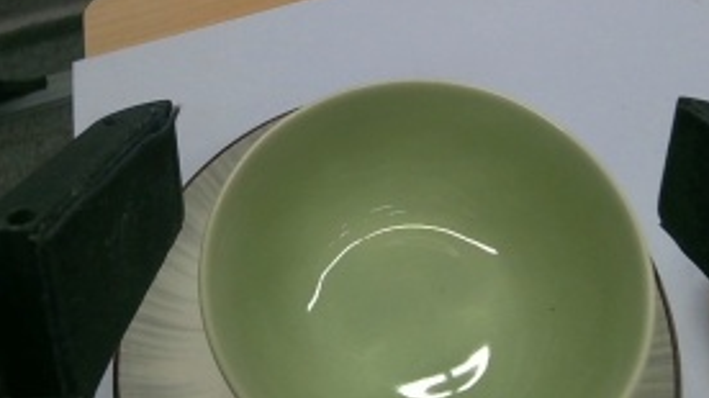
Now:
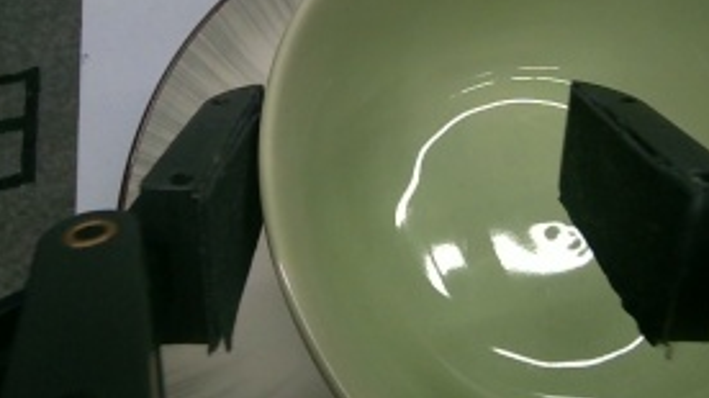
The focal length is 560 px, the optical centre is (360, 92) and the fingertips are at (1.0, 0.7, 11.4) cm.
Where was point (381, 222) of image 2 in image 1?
[295, 321]
